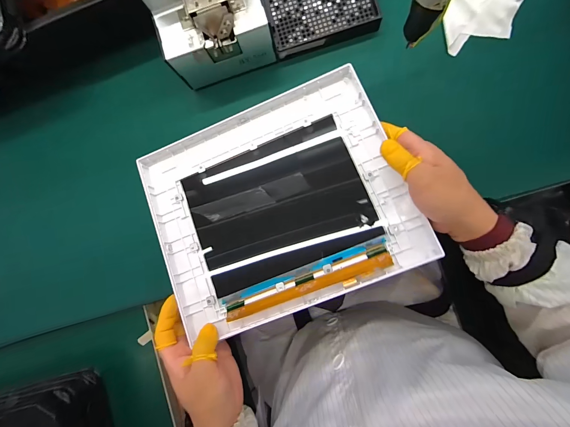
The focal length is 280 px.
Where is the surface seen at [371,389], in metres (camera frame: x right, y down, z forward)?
(0.078, 0.159, 0.255)

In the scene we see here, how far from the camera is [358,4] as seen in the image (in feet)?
1.194

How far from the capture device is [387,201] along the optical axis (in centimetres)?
33.3

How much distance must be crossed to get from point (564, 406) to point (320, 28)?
0.437 meters

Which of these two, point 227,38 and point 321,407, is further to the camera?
point 227,38

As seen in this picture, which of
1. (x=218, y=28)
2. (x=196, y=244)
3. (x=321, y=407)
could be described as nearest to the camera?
(x=321, y=407)

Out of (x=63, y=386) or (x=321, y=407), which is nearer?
(x=321, y=407)

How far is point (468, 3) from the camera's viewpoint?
1.182 ft

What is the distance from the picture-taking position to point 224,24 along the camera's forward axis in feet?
0.993

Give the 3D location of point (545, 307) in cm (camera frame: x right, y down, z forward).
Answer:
(25.3, 9.2, 27.3)

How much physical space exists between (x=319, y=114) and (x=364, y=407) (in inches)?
12.49

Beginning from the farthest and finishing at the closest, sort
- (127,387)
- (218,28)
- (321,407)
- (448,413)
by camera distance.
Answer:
1. (127,387)
2. (218,28)
3. (321,407)
4. (448,413)

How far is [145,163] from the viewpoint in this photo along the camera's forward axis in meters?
0.380

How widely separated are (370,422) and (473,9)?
0.483 metres

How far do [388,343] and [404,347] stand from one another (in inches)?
0.79

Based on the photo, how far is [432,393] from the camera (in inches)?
8.84

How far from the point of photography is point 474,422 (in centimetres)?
20.2

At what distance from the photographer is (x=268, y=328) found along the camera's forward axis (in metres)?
0.555

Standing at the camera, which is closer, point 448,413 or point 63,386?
point 448,413

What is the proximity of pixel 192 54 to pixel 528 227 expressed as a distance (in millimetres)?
403

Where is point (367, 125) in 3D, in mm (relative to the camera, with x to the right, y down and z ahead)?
(102, -109, 348)

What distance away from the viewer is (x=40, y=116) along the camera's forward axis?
1.577 ft

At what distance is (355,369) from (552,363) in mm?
186
